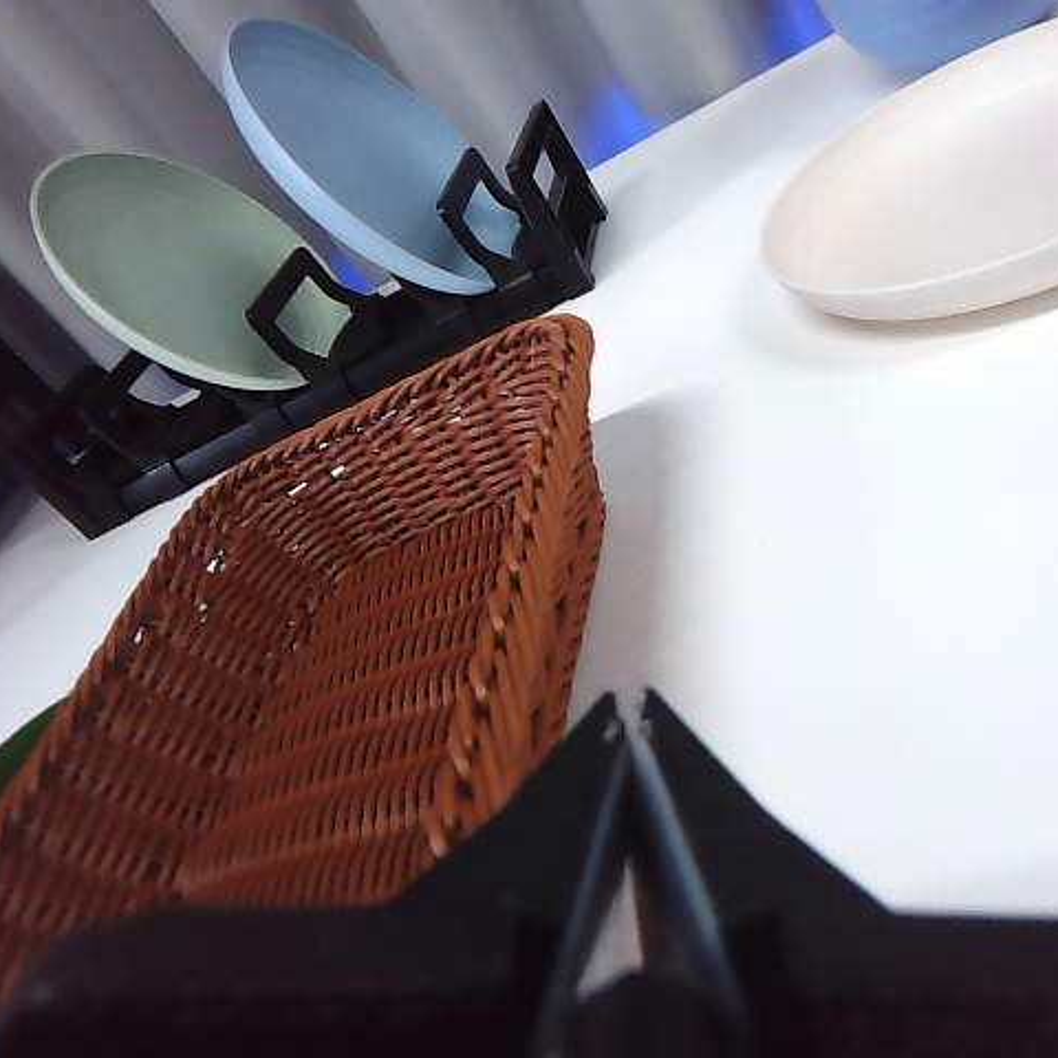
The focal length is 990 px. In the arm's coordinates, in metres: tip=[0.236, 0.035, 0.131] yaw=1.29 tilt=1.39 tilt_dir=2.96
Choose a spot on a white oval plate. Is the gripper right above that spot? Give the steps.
White oval plate: pixel (1032, 155)
Going straight down, the gripper lands: below the picture
Error right in the picture ≈ 0.144 m
Error up in the picture ≈ 0.335 m
Picture right, in the arm's axes = (cos(yaw), sin(yaw)) = (cos(1.29), sin(1.29)) = (0.277, 0.961)
Picture up, in the arm's axes = (-sin(yaw), cos(yaw)) = (-0.961, 0.277)
Move = error right * picture right + error up * picture up = 0.144 * (0.277, 0.961) + 0.335 * (-0.961, 0.277) = (-0.282, 0.231) m
New position = tip + move = (0.236, 0.035) + (-0.282, 0.231) = (-0.046, 0.266) m
Distance to move = sqrt((-0.282)^2 + 0.231^2) = 0.365 m
Lined up (within 0.02 m)? 0.365 >= 0.02, so no
